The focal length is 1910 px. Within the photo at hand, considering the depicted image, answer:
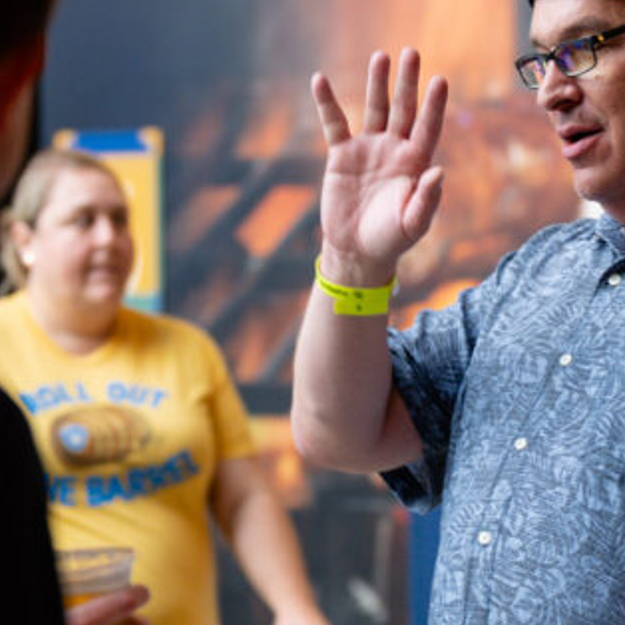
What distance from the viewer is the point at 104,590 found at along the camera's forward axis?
5.78 ft

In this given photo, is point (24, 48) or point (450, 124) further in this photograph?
point (450, 124)

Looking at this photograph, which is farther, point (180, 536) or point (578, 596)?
point (180, 536)

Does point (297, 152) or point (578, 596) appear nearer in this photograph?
point (578, 596)

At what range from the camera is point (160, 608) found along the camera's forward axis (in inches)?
148

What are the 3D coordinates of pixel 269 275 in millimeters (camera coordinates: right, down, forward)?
(-127, -110, 5742)

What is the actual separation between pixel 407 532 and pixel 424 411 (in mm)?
3090

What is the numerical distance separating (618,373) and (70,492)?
1.89 m

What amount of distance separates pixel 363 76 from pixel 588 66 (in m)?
3.27

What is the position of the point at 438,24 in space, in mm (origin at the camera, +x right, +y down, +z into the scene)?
(362, -823, 5481)

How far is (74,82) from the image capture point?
6155mm

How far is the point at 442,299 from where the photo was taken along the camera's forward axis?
5.40 metres

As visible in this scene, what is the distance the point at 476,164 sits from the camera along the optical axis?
5.36 m

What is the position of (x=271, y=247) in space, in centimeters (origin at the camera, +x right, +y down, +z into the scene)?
(-12, -19, 574)

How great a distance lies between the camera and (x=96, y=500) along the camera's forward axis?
3.83 m

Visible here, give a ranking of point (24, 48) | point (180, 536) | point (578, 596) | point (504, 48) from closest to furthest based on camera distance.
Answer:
point (24, 48) → point (578, 596) → point (180, 536) → point (504, 48)

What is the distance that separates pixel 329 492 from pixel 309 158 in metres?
0.99

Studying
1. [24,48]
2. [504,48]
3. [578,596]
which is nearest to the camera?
[24,48]

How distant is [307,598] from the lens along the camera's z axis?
12.7ft

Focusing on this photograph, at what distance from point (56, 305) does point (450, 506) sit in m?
1.83

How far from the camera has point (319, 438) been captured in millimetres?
2408

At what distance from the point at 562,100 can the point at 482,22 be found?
3.10 m

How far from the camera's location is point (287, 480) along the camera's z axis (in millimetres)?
5674
